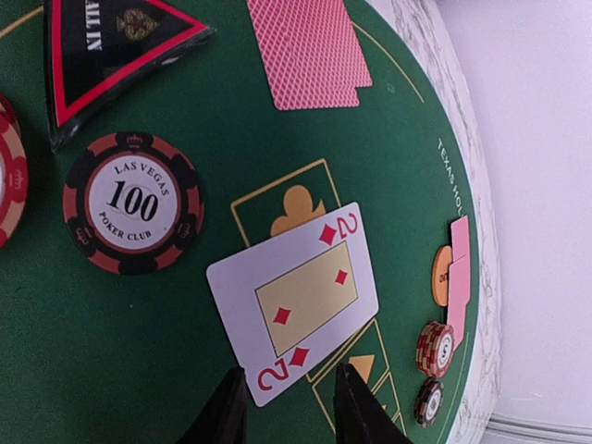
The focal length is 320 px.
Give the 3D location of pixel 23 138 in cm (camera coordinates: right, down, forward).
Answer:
(-7.4, -2.3, 6.5)

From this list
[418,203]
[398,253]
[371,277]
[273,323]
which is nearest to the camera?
[273,323]

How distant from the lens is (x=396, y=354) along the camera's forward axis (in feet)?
0.603

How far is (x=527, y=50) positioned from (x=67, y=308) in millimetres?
476

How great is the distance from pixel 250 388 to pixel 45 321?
0.078 metres

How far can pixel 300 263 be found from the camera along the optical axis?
0.132 meters

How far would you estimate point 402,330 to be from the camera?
0.189 m

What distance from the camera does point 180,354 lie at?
95mm

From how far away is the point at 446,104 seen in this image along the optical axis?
0.915 feet

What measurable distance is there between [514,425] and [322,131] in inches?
29.33

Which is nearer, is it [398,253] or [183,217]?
[183,217]

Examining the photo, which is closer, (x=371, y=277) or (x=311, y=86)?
(x=311, y=86)

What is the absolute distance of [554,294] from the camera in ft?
1.182

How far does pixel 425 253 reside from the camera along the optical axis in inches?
8.38

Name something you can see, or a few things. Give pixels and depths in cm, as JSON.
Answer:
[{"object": "triangular black-red marker", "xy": [102, 46], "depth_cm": 7.2}]

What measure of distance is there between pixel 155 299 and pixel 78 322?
0.026 metres

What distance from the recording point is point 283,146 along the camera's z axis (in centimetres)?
12.9

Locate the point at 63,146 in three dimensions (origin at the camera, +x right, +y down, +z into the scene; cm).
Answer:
(-6.3, -2.1, 7.3)
